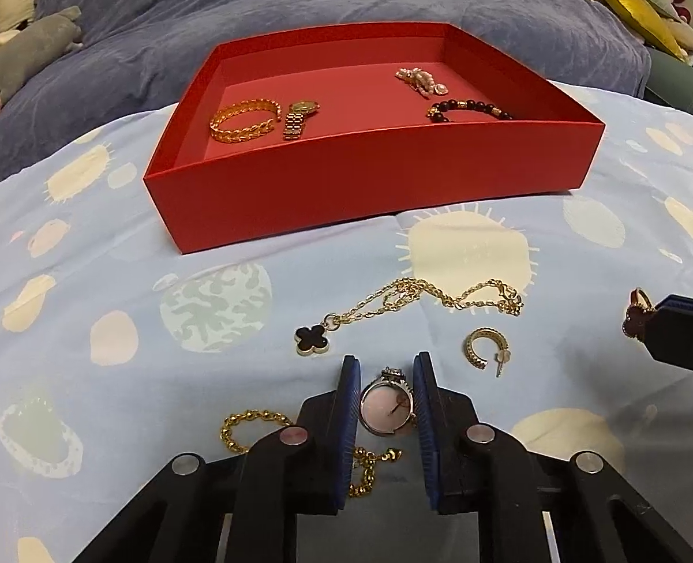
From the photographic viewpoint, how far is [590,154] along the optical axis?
6.43 inches

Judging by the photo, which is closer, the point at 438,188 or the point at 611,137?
the point at 438,188

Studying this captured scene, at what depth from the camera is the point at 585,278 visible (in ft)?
0.496

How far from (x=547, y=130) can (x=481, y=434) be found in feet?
0.497

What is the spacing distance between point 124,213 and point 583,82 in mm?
1032

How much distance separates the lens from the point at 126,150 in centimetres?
24.3

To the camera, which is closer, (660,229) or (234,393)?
(234,393)

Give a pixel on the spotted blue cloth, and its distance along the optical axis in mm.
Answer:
(98, 295), 155 mm

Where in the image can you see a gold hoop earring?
[483,347]

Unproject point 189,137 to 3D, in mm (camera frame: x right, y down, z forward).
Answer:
(-101, -90, 197)

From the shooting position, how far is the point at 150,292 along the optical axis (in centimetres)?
15.5

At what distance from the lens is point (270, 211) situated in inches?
6.35

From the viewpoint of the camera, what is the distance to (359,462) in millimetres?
110

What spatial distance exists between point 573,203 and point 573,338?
0.100m

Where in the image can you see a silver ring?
[387,402]

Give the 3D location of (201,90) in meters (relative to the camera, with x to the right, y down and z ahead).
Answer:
(-0.114, -0.143, 0.229)

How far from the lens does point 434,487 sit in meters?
0.067

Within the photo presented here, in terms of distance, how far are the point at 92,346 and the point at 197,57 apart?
2.215 feet

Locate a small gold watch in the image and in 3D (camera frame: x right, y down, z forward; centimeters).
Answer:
(299,117), at (-3.5, -11.3, 22.9)

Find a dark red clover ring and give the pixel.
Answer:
(636, 311)

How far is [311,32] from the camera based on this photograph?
28.5 centimetres

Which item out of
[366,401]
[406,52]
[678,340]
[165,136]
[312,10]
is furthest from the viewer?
[312,10]

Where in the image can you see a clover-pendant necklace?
(311, 340)
